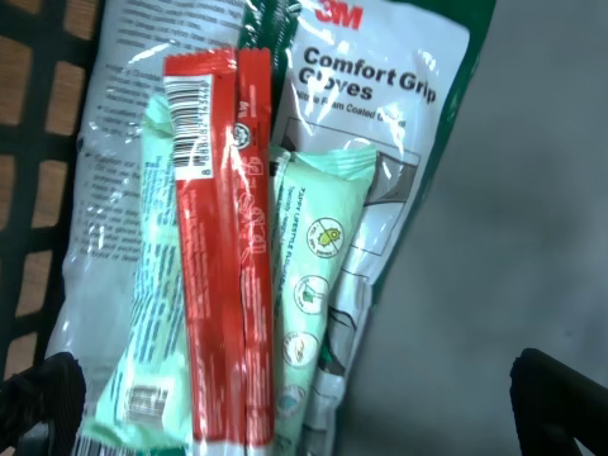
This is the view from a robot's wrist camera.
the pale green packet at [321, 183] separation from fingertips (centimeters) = 6
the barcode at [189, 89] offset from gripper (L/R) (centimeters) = left 3
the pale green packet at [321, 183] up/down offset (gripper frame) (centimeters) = up 3
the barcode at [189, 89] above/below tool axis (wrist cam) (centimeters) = up 6
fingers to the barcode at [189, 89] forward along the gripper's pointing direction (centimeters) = 6
